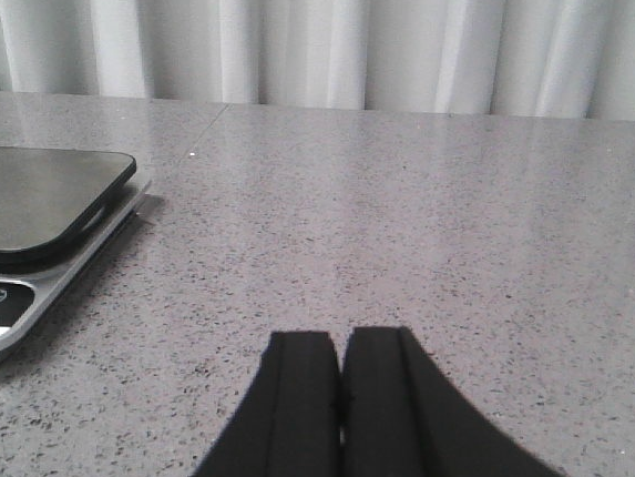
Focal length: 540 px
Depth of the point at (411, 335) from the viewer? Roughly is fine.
0.10 m

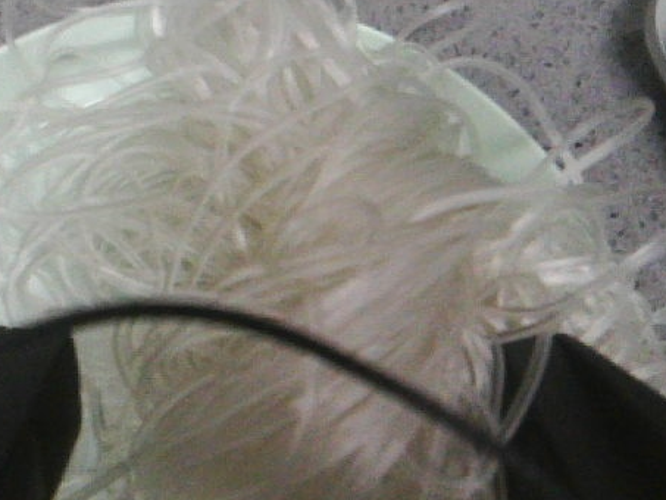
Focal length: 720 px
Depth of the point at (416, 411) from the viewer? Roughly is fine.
0.10 m

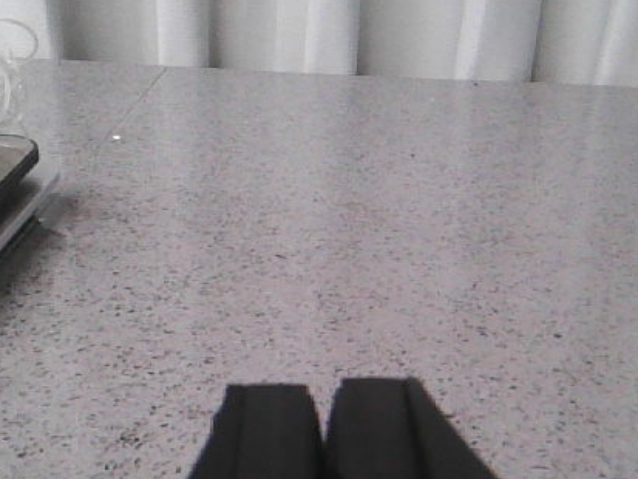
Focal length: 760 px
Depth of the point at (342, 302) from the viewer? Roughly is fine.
0.32 m

